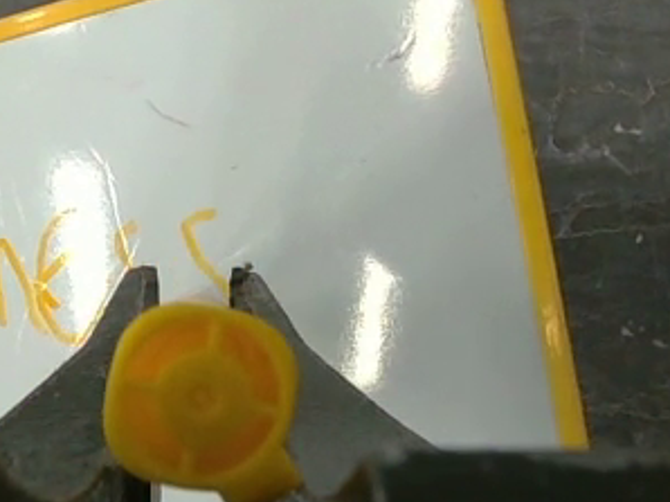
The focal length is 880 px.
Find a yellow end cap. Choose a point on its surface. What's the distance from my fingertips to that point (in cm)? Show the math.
Where the fingertips would meet: pixel (196, 294), depth ~ 14.9 cm
Yellow end cap: pixel (201, 392), depth ~ 8.0 cm
Ahead = object depth - fingertip depth = 8.0 - 14.9 = -6.9 cm
Right of the fingertips ~ 0.1 cm
Down from the fingertips ~ 0.0 cm
Total distance = sqrt(ahead**2 + right**2 + down**2) = sqrt((-6.9)**2 + 0.1**2 + 0.0**2) = 6.9 cm
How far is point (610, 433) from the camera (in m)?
0.282
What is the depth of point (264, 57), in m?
0.198
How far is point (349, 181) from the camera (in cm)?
19.6
